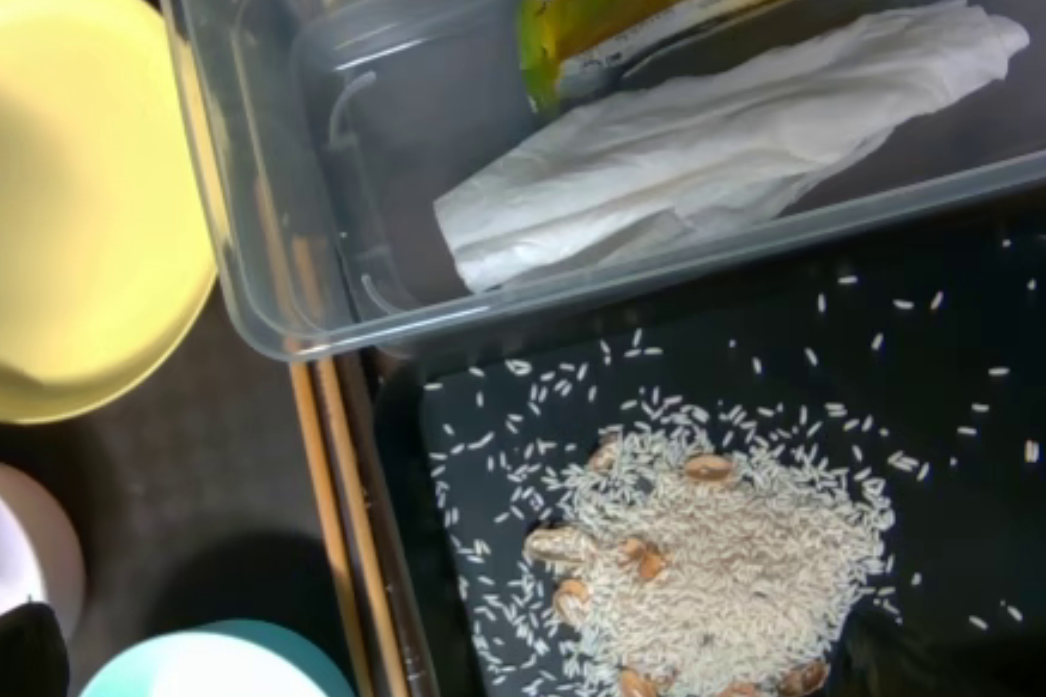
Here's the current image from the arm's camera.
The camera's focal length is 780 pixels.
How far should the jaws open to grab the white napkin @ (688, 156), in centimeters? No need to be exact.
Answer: 5 centimeters.
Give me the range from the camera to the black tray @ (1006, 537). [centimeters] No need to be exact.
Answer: 28 centimeters.
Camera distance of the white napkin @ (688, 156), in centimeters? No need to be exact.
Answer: 27 centimeters.
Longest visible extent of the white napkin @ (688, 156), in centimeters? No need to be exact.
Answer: 19 centimeters.
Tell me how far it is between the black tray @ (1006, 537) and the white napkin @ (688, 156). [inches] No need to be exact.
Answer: 7 inches.
